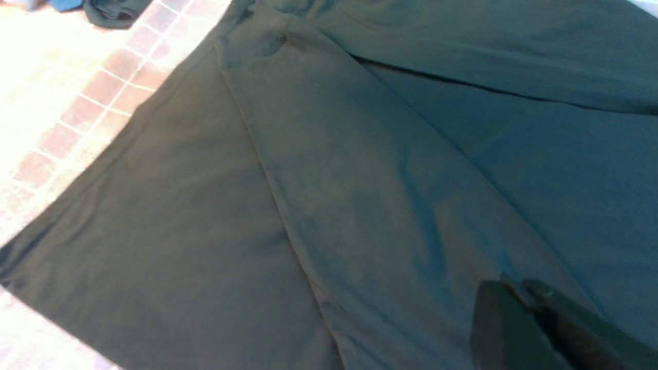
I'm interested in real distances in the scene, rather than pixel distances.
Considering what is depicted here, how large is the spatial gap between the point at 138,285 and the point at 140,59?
30.5 cm

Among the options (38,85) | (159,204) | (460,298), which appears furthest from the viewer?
(38,85)

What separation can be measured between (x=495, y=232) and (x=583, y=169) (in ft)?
0.333

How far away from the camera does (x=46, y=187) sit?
1.604 feet

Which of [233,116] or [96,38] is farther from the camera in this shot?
[96,38]

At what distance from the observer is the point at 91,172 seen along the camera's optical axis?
49.0cm

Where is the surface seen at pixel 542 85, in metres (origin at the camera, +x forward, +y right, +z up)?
(0.471, 0.204, 0.109)

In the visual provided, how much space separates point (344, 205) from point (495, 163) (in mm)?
144

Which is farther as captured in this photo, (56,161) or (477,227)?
(56,161)

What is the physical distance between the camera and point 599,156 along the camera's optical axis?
41.3cm

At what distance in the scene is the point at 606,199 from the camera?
38.9cm

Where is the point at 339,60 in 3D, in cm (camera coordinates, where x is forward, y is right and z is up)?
(53.2, 0.0, 15.1)

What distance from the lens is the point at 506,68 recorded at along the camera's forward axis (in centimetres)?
49.4

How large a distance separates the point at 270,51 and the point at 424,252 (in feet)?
1.079

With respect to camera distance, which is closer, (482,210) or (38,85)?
(482,210)

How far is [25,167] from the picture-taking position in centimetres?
50.8

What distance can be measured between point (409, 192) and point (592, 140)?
0.172 metres

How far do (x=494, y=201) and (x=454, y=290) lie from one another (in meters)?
0.093

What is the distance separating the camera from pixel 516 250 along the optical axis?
1.231 feet

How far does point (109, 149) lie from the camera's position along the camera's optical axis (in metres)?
0.505

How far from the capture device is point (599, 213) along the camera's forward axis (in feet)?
1.256

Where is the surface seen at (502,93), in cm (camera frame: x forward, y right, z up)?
(47.7, 16.7, 10.2)

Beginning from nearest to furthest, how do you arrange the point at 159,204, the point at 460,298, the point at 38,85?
the point at 460,298, the point at 159,204, the point at 38,85
